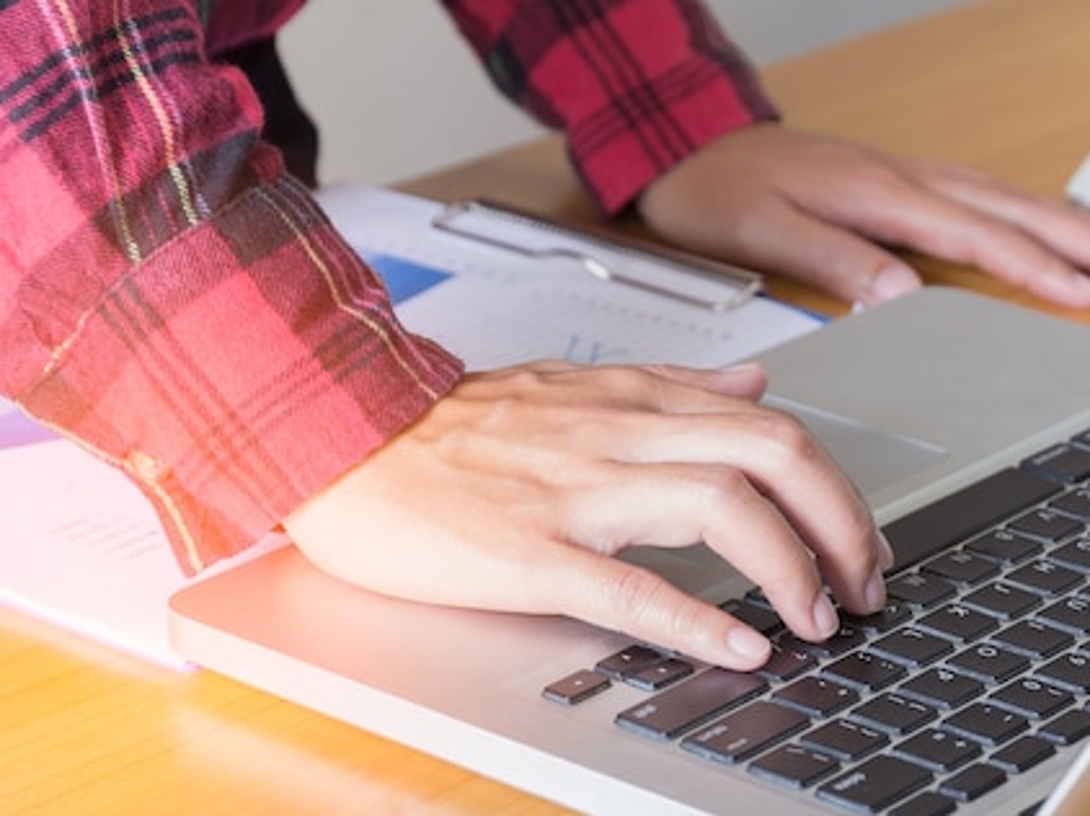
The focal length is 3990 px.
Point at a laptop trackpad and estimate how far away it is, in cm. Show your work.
Position in the image: (853, 458)
Opposite edges: (659, 574), (900, 435)
Span in pixels = √((900 − 659)² + (574 − 435)²) = 278 px
Real span ≈ 8.5 cm
Distance = focal length × real span ÷ span in pixels = 3990 × 8.5 ÷ 278 = 122.0 cm
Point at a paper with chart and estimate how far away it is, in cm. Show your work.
Position in the image: (538, 295)
Opposite edges: (321, 202), (807, 331)
Span in pixels = √((807 − 321)² + (331 − 202)²) = 503 px
Real span ≈ 17.4 cm
Distance = focal length × real span ÷ span in pixels = 3990 × 17.4 ÷ 503 = 138.0 cm
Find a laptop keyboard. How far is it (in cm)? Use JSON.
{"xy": [977, 623], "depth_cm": 109.8}
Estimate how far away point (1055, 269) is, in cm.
141.6
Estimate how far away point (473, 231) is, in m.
1.45
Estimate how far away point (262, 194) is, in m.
1.17
